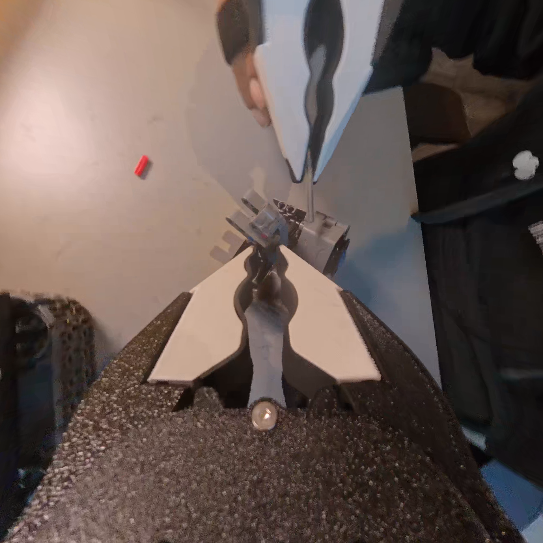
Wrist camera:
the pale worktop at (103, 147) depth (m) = 0.166
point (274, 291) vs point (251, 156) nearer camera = point (274, 291)
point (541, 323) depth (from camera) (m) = 0.168
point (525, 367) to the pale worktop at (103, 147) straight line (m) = 0.357
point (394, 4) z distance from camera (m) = 0.113
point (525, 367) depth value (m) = 0.174
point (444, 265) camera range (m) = 0.221
